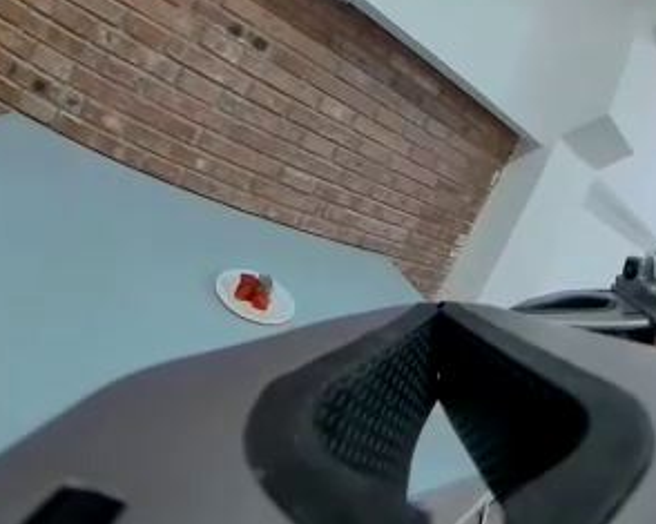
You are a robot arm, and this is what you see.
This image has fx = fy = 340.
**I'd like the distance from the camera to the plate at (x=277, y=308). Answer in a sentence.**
That's 682 mm.

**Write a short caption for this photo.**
A robot gripper hovers over a pale blue surface with red items on a white plate, near a brick wall.

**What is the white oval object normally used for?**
It is a plate, normally used for holding or serving food.

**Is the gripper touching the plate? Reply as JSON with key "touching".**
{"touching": false}

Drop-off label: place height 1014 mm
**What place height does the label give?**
1014 mm

